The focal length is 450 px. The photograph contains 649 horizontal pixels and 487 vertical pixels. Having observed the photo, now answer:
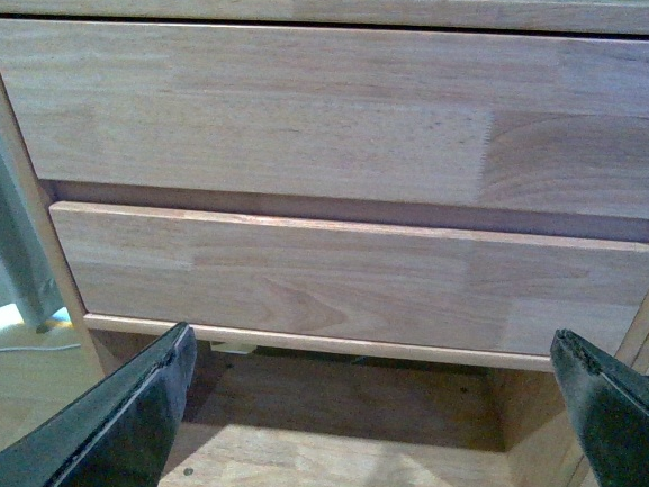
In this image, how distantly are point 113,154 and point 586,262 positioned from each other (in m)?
0.421

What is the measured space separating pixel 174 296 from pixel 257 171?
174 mm

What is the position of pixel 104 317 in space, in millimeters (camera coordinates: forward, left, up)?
(495, 242, -82)

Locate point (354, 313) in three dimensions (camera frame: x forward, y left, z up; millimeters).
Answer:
(445, -30, -69)

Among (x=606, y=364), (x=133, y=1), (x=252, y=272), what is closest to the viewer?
(x=606, y=364)

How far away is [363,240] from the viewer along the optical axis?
1.309 feet

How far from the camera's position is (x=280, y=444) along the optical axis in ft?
2.442

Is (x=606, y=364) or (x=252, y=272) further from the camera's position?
(x=252, y=272)

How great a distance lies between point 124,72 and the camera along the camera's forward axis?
349 mm

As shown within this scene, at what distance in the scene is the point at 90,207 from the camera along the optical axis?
42.6 centimetres

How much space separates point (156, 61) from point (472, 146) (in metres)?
0.249

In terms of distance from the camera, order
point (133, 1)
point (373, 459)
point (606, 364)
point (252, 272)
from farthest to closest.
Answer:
point (373, 459), point (252, 272), point (133, 1), point (606, 364)

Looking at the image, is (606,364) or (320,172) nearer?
(606,364)

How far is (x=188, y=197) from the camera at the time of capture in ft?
1.345

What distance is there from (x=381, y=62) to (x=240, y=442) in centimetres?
65.8

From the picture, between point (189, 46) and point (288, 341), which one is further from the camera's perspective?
point (288, 341)

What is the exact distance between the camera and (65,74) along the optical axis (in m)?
0.356

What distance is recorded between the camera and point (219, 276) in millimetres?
442

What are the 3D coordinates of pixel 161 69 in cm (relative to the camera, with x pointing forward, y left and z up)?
(34.3, 12.4, 13.3)

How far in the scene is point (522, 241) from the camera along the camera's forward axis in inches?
15.09

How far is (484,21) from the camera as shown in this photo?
29.9 centimetres

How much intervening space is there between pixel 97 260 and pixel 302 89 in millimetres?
275

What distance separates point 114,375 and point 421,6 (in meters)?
0.302
